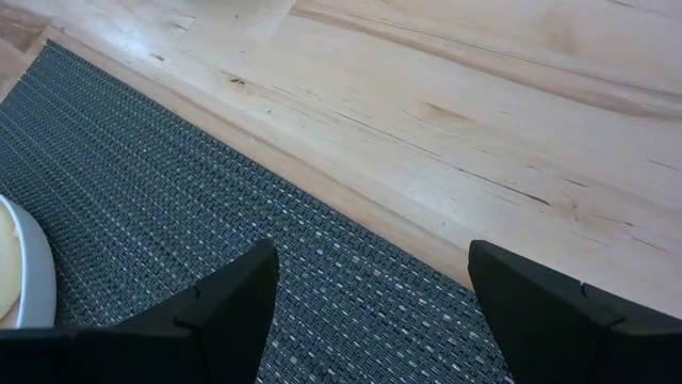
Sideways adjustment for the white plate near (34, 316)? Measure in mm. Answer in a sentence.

I need to move sideways to line up with the white plate near (34, 316), and the move is 164 millimeters to the left.

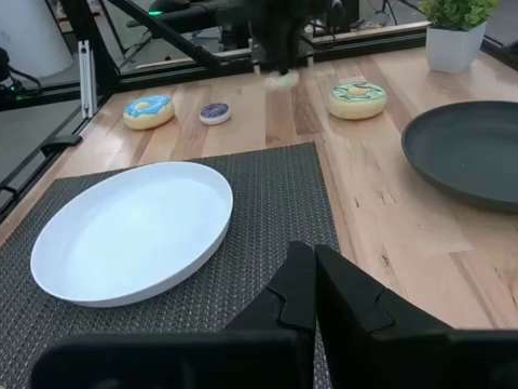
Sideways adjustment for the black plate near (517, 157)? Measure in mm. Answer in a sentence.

I need to move sideways to line up with the black plate near (517, 157), and the move is 238 millimeters to the right.

